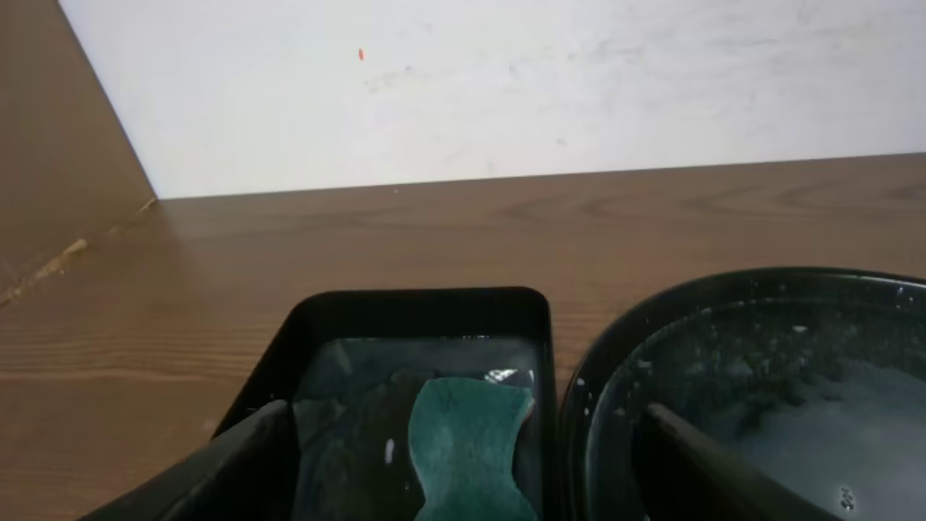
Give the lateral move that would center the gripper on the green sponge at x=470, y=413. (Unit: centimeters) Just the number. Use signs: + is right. 0.3
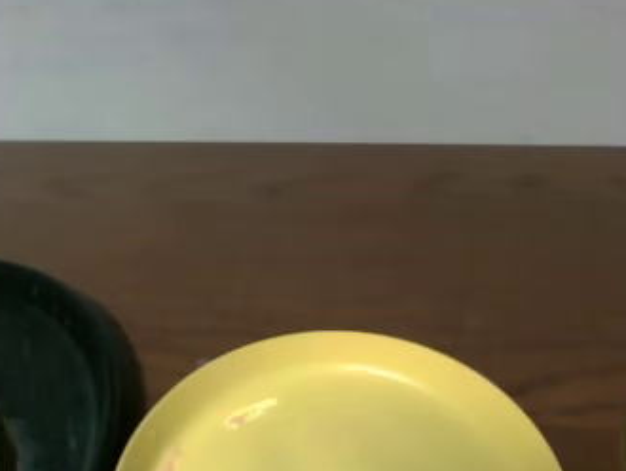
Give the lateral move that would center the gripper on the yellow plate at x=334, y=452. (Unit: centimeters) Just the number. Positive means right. 1.5
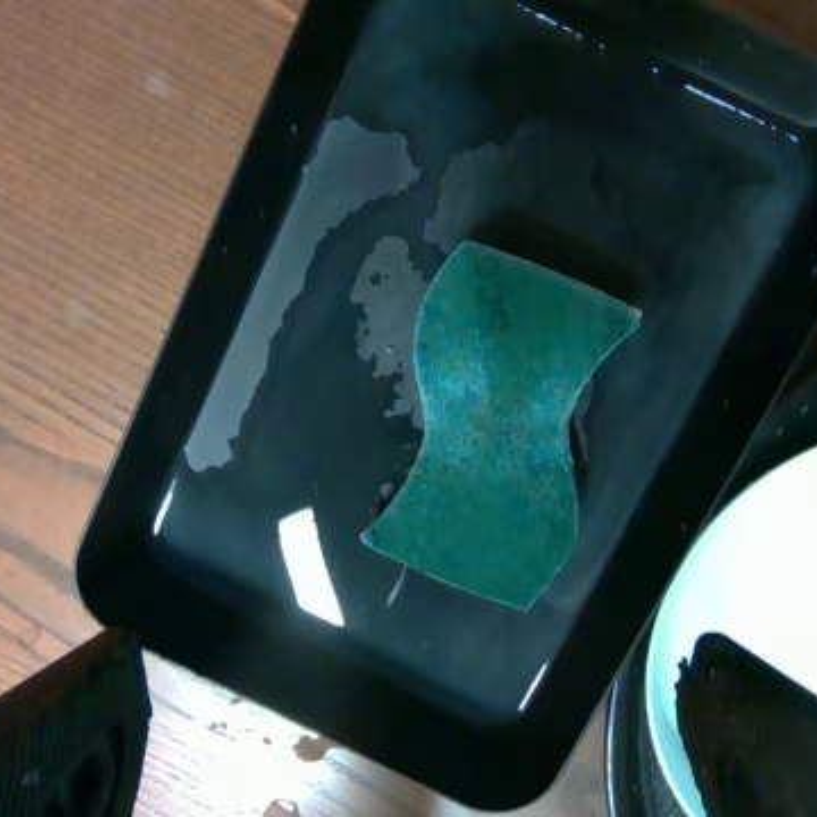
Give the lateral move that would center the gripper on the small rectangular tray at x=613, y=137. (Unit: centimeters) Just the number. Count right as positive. 7.1
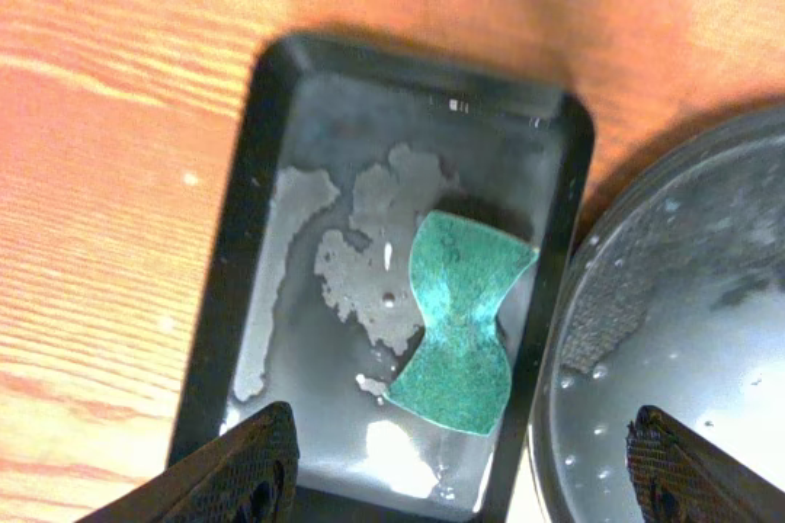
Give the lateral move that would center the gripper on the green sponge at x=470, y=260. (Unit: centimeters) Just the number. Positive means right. 0.4
